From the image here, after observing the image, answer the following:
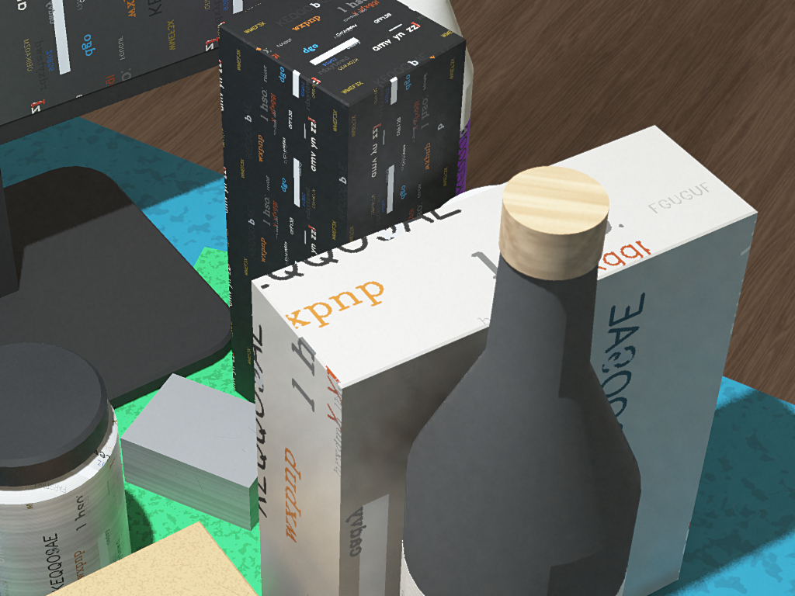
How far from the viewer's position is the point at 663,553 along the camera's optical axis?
763 millimetres

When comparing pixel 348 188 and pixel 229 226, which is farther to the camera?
pixel 229 226

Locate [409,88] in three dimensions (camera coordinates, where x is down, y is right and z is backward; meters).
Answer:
(-0.083, 0.005, -0.707)

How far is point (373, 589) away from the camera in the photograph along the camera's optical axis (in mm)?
654

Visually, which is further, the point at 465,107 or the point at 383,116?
the point at 465,107

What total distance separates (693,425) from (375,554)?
150 millimetres

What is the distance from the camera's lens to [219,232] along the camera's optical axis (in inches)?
37.36

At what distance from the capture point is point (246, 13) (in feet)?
2.38

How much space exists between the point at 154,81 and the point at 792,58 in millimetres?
1898

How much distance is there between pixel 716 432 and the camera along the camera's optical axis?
85.3 cm

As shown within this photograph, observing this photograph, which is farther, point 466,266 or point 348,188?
point 348,188

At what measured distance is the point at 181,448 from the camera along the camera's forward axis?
795 mm

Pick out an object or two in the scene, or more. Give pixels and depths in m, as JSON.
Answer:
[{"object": "block", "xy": [196, 451], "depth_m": 0.794}]

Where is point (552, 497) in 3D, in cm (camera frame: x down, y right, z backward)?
(6.1, 4.7, -54.5)

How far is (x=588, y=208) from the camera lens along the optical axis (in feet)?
1.64

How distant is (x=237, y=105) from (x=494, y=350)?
0.806 feet

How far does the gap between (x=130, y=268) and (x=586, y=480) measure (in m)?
0.42

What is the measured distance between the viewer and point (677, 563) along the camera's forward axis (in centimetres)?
77.5
